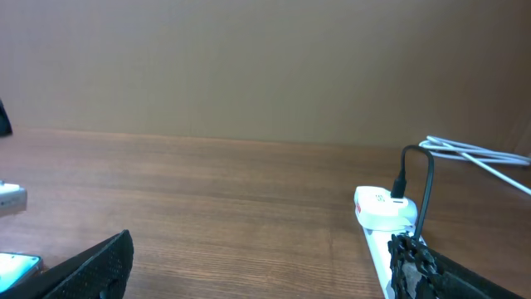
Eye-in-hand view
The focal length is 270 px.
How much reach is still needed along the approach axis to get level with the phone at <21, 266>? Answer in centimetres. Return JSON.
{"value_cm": 13.7}
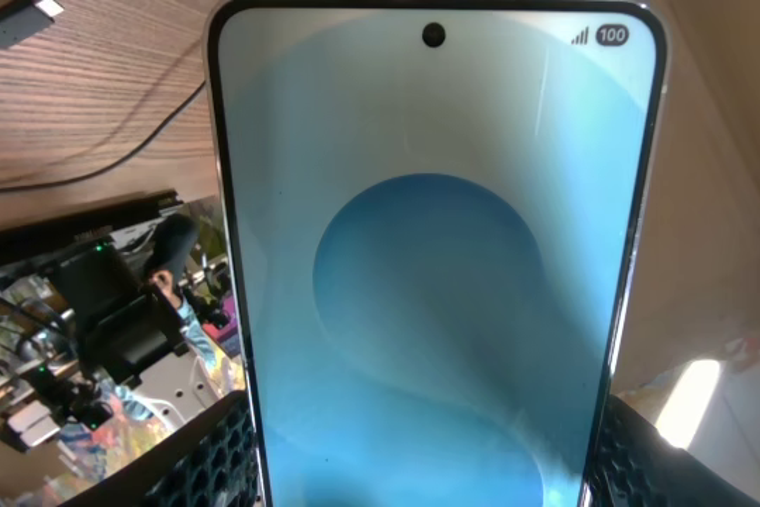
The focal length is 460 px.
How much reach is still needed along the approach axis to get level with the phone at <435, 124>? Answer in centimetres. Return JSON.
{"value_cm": 0.7}
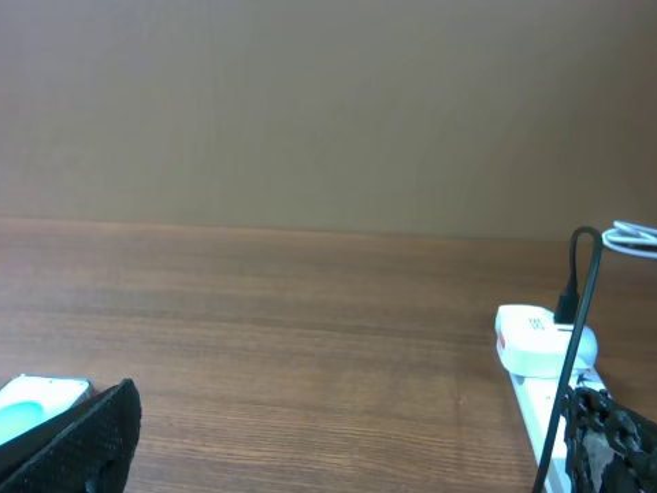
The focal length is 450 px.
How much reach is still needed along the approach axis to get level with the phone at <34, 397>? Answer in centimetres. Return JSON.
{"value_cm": 18.0}
